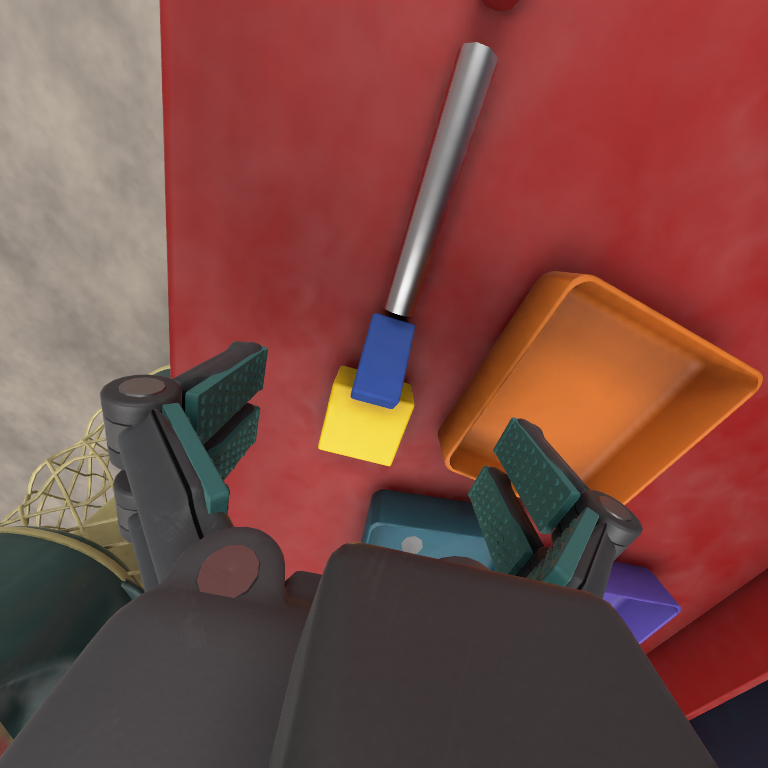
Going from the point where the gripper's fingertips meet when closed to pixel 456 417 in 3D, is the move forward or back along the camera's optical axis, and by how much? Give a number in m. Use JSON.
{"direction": "forward", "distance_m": 0.049}

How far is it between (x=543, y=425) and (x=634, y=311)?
0.089 metres

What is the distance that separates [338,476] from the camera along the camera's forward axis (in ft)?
0.751

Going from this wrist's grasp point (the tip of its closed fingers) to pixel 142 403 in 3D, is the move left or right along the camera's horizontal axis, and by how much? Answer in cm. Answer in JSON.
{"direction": "left", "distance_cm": 5.6}

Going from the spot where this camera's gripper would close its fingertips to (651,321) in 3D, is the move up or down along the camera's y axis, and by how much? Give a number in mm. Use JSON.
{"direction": "up", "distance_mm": 54}

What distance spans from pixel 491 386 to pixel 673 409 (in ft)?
0.434

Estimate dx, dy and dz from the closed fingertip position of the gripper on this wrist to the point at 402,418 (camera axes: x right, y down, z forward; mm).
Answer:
(13, -1, 35)

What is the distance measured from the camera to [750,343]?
6.97 inches

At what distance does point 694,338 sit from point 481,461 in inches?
5.19

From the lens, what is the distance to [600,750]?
0.019m

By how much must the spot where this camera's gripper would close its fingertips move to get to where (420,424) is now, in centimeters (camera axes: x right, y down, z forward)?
(2.9, 0.8, 7.2)

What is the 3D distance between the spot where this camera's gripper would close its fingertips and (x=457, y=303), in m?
0.091

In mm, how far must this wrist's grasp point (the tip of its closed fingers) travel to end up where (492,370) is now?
78

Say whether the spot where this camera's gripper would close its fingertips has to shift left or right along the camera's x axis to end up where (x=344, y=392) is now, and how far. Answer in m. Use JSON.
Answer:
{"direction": "left", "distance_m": 0.021}

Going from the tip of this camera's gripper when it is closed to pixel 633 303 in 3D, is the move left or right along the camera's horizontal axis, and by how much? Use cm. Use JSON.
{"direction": "right", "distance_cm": 12.2}

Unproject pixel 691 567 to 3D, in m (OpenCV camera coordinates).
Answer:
(0.296, 0.177, 0.270)

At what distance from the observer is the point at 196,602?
36 mm

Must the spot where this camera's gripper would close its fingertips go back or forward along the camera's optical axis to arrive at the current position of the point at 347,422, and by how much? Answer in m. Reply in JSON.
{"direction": "forward", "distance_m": 0.037}

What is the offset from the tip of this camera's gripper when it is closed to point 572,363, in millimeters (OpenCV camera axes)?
(124, -35, 47)

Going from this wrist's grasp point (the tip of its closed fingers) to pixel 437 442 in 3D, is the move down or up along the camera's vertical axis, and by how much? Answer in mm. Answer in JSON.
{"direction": "down", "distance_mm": 23}
